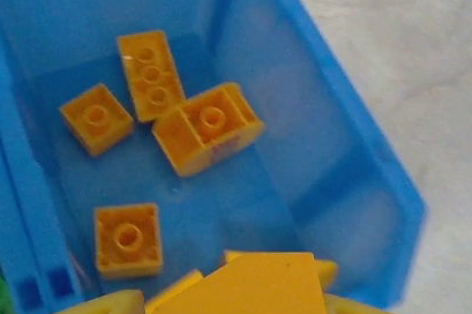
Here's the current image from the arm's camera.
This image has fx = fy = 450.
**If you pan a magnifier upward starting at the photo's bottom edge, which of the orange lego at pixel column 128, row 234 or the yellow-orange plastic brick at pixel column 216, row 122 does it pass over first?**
The orange lego

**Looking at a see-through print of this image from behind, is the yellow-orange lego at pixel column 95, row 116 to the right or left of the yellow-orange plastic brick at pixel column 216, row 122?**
Right

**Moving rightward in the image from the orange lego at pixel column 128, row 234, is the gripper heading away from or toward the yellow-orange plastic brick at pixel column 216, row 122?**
Toward

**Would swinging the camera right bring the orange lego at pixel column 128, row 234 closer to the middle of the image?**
No

